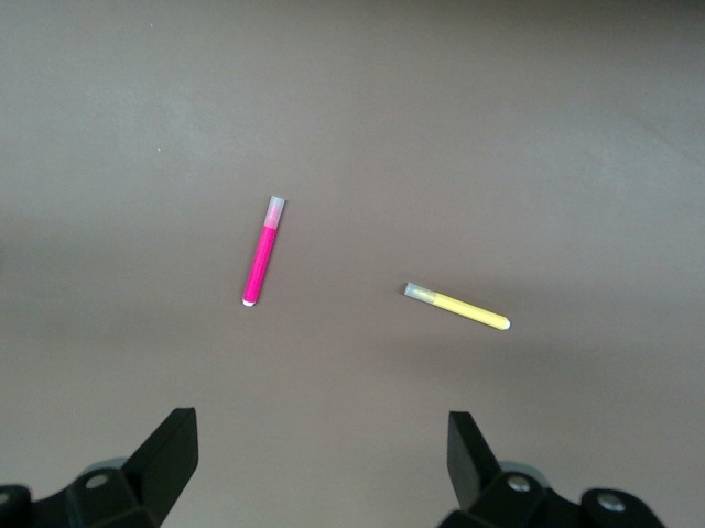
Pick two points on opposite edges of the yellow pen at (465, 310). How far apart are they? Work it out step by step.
Actual size: about 13.2 cm
Edge pixels: (405, 288), (509, 326)
Size in pixels = sqrt((509 - 405)^2 + (326 - 288)^2) = 111 px
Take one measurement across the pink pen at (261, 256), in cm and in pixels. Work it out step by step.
Actual size: about 13.2 cm
Edge pixels: (247, 306), (279, 198)
Size in pixels = sqrt((279 - 247)^2 + (306 - 198)^2) = 113 px
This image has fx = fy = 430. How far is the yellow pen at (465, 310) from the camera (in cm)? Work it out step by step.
Depth = focal length * actual size / size in pixels = 430 * 13.2 / 111 = 51.1 cm
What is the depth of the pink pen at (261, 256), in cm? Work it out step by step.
Depth = focal length * actual size / size in pixels = 430 * 13.2 / 113 = 50.2 cm
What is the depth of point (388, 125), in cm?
48.1
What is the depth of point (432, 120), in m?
0.48
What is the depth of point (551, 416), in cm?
53.8
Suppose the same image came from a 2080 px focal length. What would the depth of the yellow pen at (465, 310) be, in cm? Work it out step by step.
Depth = focal length * actual size / size in pixels = 2080 * 13.2 / 111 = 247.4 cm
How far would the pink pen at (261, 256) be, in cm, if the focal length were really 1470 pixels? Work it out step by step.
Depth = focal length * actual size / size in pixels = 1470 * 13.2 / 113 = 171.7 cm
